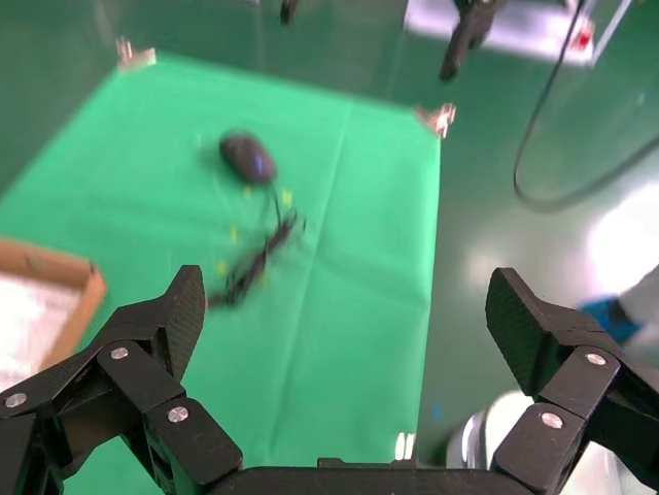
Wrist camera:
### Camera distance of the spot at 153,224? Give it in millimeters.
About 577 mm.

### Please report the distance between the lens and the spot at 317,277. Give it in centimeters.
56.0 cm.

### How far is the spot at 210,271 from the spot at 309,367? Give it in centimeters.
I get 17.0 cm.

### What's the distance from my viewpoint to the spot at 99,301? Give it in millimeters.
I'd estimate 501 mm.

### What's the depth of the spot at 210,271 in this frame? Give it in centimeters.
About 54.6 cm from the camera.

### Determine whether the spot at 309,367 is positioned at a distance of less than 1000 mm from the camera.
Yes.

